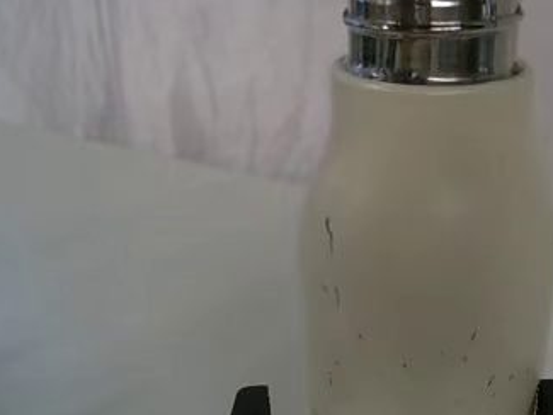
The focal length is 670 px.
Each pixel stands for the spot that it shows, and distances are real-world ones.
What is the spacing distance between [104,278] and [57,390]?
0.117 m

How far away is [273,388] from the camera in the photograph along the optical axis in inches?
14.21

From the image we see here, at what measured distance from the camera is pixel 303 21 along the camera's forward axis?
60.2 centimetres

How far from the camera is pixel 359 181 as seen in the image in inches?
5.89

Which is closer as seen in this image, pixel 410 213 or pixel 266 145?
pixel 410 213

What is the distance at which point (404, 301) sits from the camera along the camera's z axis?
147 millimetres

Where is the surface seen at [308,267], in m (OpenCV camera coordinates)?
(0.008, 0.015, 0.166)

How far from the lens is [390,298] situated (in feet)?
0.485

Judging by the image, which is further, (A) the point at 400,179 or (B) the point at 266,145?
(B) the point at 266,145

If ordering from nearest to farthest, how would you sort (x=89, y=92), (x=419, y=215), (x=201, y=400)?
(x=419, y=215)
(x=201, y=400)
(x=89, y=92)

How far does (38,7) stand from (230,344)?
0.554m

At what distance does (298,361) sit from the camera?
0.380m

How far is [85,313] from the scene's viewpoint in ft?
1.450

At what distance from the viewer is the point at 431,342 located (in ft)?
0.488

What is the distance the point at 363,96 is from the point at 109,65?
2.186 feet

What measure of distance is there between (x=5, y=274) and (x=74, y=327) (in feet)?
0.307

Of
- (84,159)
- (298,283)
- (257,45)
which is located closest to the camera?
(298,283)

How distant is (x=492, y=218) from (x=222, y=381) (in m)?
0.255

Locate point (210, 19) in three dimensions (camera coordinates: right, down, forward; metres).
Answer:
(-0.063, -0.183, 0.664)

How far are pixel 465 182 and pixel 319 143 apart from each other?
1.658 feet

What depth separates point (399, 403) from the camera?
0.514 feet

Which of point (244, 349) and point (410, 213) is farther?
point (244, 349)

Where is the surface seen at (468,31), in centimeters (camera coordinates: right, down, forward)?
(4.0, -3.7, 13.6)
